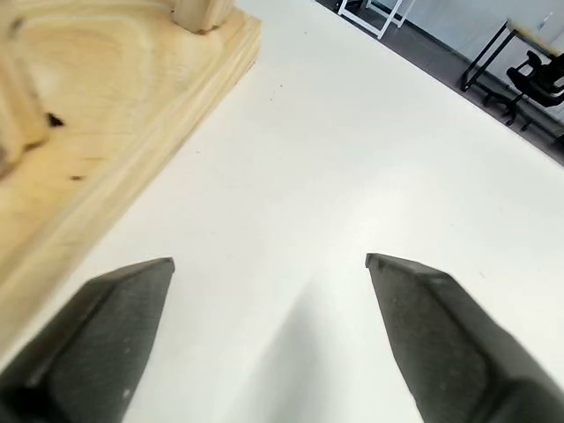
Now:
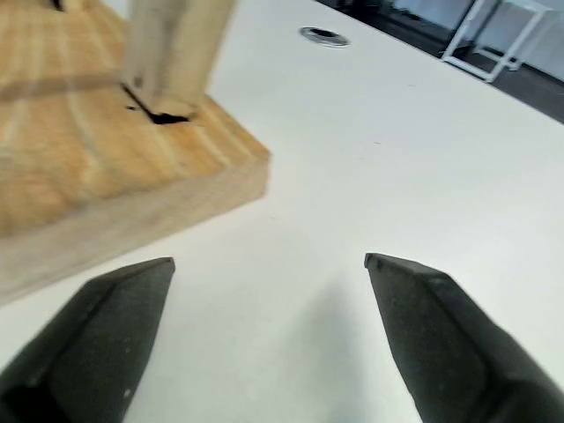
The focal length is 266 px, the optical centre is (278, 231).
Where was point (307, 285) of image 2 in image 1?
[219, 219]
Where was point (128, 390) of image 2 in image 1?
on the gripper
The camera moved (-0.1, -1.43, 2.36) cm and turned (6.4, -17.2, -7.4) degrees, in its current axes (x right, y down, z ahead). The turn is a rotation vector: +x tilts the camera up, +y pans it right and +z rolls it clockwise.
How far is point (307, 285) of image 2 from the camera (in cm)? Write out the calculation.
Match in image 1: (219, 219)
Lens distortion: small
Corrected for the turn = (219, 219) rotated by (-6.4, 17.2, 7.4) degrees = (300, 247)
Shift in y = 247 - 285 = -38 px
Pixels from centre = 247 - 231 = 16 px
Depth = (focal length * move down - pixels from centre * move ahead) / shift = (266 * (-1.43) - 16 * 2.36) / (-38) = (-380.38 - 37.76) / (-38) = -418.14 / (-38) = 11.0 cm
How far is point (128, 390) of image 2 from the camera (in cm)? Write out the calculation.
Match in image 1: it moves with the camera, so can't triangulate
Estimated depth: about 7.1 cm
